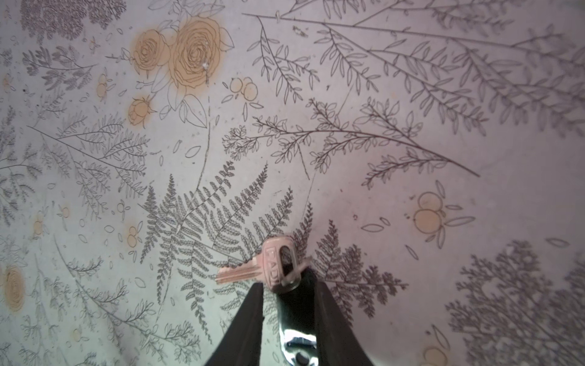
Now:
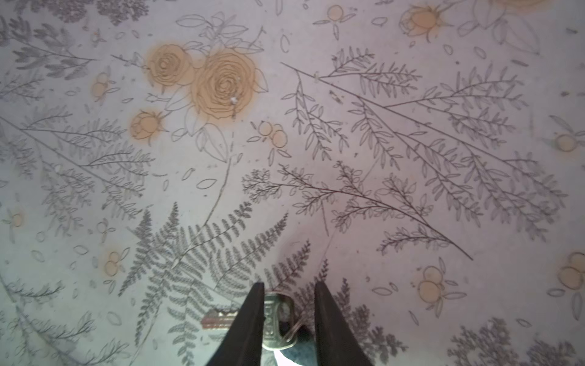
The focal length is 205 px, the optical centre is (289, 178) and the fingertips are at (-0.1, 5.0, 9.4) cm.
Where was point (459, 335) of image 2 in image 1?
[469, 265]
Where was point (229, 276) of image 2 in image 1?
[223, 233]
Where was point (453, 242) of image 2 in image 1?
[451, 160]
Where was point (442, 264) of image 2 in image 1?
[440, 188]
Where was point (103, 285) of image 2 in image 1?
[129, 256]
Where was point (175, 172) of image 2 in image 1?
[167, 147]
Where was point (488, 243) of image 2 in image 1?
[499, 153]
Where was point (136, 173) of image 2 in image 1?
[138, 155]
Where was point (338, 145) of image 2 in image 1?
[308, 82]
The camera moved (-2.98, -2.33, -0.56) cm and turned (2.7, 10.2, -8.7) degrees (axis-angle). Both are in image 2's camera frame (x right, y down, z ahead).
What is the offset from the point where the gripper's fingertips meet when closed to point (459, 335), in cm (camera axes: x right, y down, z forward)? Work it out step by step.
Same point in image 1: (469, 265)
Lens distortion: small
Corrected for the turn = (469, 265) rotated by (-2.7, -10.2, 8.7) degrees = (402, 287)
Shift in x = 402 - 459 = -57 px
Pixels from centre = 402 - 289 = 113 px
Depth = (focal length · move right - pixels from centre · move ahead) / shift = (205 · (-2.98) - 113 · (-0.56)) / (-57) = (-610.9 - (-63.28)) / (-57) = -547.62 / (-57) = 9.6 cm
Right of the camera ≈ 8.0 cm
Down from the camera ≈ 6.9 cm
From the fingertips = (right, down, depth) - fingertips = (8.0, 6.9, 9.6) - (-0.1, 5.0, 9.4) = (8.1, 1.9, 0.2) cm
Would closing now pinch that exact spot? no
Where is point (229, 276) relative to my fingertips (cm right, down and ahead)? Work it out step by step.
Same point in image 1: (223, 233)
Lens distortion: small
Corrected for the turn = (223, 233) rotated by (-2.7, -10.2, 8.7) degrees = (169, 234)
Shift in x = 169 - 229 = -60 px
Pixels from centre = 169 - 289 = -120 px
Depth = (focal length · move right - pixels from centre · move ahead) / shift = (205 · (-2.98) - (-120) · (-0.56)) / (-60) = (-610.9 - 67.2) / (-60) = -678.1 / (-60) = 11.3 cm
Right of the camera ≈ -3.3 cm
Down from the camera ≈ 5.1 cm
From the fingertips = (right, down, depth) - fingertips = (-3.3, 5.1, 11.3) - (-0.1, 5.0, 9.4) = (-3.2, 0.1, 1.9) cm
Would closing now pinch that exact spot? no
